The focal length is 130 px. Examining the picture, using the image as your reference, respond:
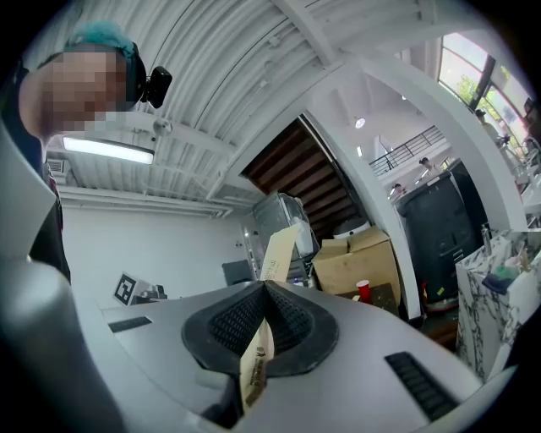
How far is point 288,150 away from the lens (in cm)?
182.5

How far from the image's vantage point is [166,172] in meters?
1.67

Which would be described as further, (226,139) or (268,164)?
(268,164)

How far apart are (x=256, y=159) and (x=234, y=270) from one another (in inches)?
83.56

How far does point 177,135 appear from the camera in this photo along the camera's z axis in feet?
3.75

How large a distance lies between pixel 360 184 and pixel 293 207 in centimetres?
79.6

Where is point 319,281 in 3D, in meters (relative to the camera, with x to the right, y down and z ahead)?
(0.358, 0.481, 0.849)

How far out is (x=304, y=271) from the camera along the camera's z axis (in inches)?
46.57

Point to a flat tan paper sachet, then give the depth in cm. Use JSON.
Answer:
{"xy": [278, 248], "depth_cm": 14.2}

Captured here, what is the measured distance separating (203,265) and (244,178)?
1764mm

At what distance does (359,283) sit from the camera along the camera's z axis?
0.60 metres

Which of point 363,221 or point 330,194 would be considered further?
point 330,194

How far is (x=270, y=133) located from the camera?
1.45m

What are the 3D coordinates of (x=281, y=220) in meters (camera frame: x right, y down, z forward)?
(0.119, 0.050, 1.421)

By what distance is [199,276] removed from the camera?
6.589 ft

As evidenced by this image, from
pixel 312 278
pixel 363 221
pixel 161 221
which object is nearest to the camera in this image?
pixel 312 278

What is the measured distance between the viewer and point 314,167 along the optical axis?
191.2 centimetres

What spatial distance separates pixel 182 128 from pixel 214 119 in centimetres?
39.9
